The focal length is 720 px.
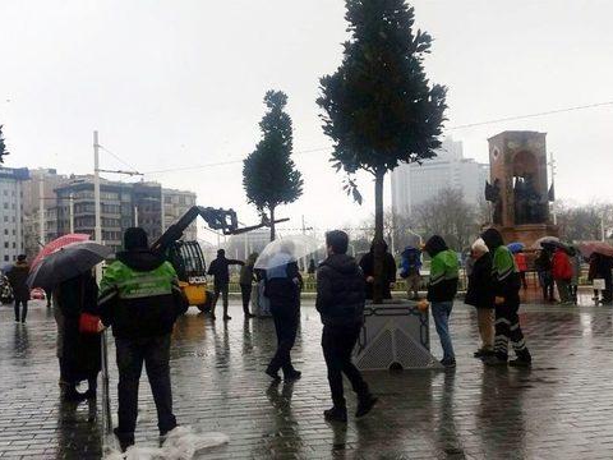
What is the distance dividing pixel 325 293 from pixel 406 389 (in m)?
2.04

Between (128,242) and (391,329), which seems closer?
(128,242)

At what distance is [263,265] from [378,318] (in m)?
1.64

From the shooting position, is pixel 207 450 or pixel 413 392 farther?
pixel 413 392

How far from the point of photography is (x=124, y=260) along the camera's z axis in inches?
232

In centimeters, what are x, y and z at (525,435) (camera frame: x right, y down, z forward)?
(178, 166, 593)

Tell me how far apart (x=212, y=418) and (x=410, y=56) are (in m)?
6.01

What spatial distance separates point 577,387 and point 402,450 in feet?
10.6

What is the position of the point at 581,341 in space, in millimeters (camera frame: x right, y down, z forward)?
(4470, 1817, 11907)

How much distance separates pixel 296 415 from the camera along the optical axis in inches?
270

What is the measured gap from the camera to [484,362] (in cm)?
986

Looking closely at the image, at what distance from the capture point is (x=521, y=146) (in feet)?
111

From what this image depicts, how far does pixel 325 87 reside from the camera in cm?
1069

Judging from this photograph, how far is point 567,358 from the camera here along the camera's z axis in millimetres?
10095

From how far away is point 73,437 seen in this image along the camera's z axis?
626cm

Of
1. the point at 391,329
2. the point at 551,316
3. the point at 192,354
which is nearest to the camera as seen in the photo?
the point at 391,329

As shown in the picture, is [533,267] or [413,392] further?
[533,267]

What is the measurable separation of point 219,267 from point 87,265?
35.2 ft

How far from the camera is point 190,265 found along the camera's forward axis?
84.3 ft

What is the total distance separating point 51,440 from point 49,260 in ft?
6.63

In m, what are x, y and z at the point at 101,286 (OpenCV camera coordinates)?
(-1.71, 0.48, 5.99)

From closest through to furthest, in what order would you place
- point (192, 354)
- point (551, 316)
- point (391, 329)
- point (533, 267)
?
1. point (391, 329)
2. point (192, 354)
3. point (551, 316)
4. point (533, 267)

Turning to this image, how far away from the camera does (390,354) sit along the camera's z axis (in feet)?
30.8
